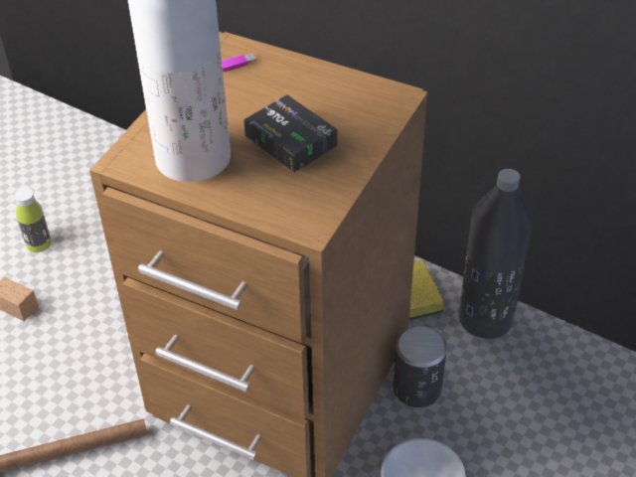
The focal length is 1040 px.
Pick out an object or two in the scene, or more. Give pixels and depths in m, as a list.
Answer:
- bottle (495, 258): 1.517 m
- USB stick (238, 62): 1.335 m

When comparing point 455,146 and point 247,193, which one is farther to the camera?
point 455,146

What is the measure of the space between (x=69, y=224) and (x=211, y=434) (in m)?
0.583

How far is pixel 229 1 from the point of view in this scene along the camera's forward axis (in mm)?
2072

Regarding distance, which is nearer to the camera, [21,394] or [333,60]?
[21,394]

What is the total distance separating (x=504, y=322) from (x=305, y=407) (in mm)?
435

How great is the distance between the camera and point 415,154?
1343mm

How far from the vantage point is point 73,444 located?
59.05 inches

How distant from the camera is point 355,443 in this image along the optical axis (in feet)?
4.995

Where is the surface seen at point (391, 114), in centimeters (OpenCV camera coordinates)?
(8.9, -15.0, 127.0)

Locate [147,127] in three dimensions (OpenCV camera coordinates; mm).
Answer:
(-205, -134, 1259)

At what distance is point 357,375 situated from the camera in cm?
143.2

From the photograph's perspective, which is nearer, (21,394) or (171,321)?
(171,321)

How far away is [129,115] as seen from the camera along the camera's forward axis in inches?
98.95

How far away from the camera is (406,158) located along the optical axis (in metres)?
1.310

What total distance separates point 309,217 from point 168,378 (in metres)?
0.408

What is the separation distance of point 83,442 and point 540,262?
3.241 ft

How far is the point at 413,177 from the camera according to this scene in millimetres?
1371
